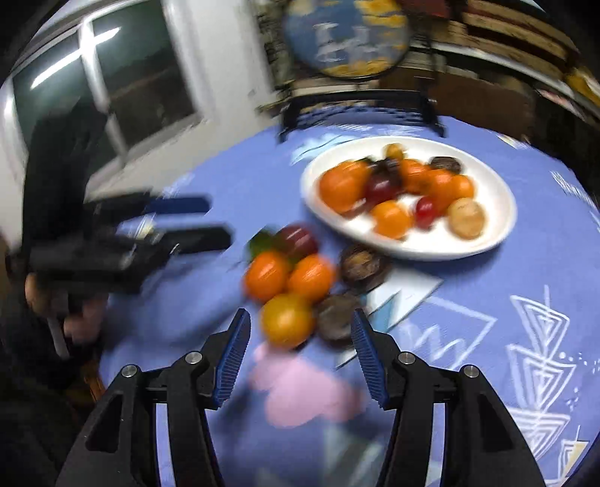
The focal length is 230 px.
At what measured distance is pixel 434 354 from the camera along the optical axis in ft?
0.436

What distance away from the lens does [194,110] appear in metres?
1.105

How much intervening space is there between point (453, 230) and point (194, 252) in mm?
225

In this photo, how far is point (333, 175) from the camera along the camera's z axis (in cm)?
21.7

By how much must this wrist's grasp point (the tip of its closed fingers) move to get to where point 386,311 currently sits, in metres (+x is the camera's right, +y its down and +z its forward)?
(0.063, 0.007, 0.036)

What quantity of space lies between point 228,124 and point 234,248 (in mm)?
1340

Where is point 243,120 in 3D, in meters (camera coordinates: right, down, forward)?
(-0.381, -0.879, 1.290)

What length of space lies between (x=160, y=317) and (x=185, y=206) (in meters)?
0.113

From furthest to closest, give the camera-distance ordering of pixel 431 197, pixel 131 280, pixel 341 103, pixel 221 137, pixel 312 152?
pixel 221 137 → pixel 341 103 → pixel 312 152 → pixel 431 197 → pixel 131 280

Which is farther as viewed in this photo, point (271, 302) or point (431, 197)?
point (431, 197)

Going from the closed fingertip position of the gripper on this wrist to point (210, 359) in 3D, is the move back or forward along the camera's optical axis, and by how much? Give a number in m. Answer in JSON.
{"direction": "back", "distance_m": 0.054}

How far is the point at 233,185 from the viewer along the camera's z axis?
1.182ft

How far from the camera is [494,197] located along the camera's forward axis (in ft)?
0.661

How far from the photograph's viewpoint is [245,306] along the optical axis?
192 mm

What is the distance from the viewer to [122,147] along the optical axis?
34.00 inches

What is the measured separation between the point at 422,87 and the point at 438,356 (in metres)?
0.571

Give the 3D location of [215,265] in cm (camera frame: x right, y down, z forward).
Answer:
(-9.3, 1.0, 23.5)

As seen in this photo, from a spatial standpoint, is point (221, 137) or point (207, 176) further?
point (221, 137)

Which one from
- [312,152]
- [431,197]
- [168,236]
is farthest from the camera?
[312,152]

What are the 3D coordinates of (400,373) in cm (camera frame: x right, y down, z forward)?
(3.6, 4.3, 7.0)

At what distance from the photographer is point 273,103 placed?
1.358 meters

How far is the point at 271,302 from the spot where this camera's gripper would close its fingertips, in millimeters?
32

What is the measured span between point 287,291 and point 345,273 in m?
0.048

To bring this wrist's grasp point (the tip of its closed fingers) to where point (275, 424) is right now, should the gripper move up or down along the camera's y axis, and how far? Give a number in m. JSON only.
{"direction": "down", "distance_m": 0.073}

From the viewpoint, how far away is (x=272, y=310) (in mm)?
148

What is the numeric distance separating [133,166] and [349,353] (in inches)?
52.48

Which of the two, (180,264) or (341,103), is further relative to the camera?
(341,103)
